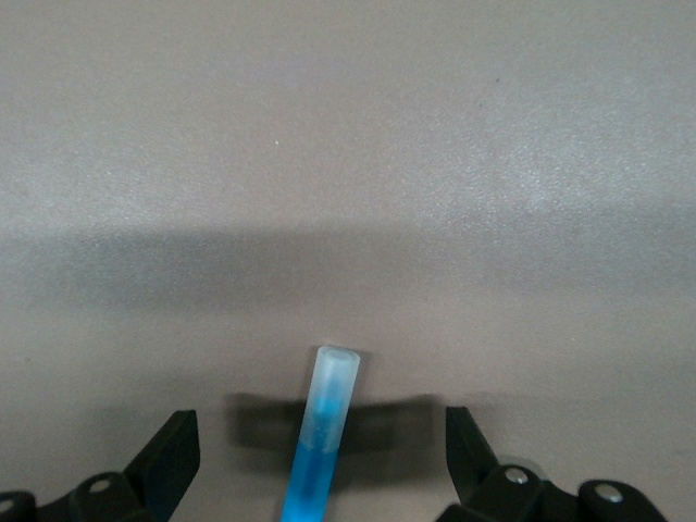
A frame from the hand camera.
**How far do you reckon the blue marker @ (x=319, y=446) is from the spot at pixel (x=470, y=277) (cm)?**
around 8 cm

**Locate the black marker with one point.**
not in this picture

